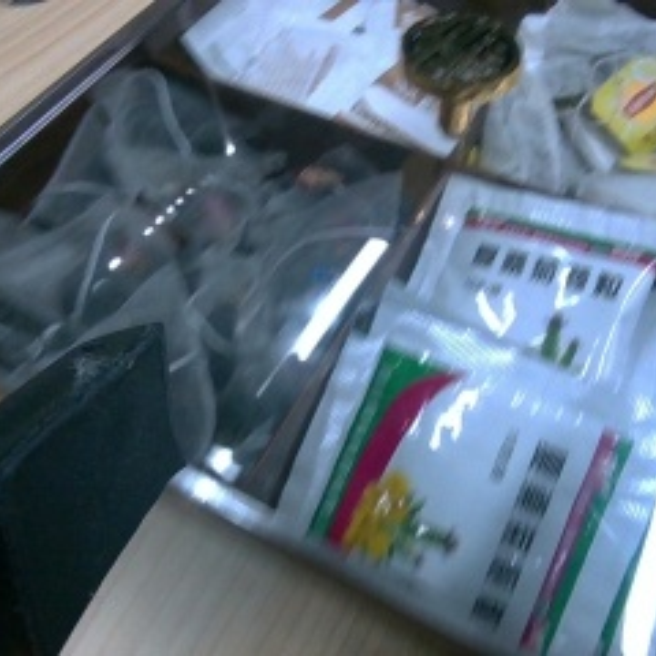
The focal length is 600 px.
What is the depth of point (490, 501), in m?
0.135
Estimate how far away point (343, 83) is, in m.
0.232
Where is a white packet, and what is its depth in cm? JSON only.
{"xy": [537, 263], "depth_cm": 17.0}
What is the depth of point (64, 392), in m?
0.070
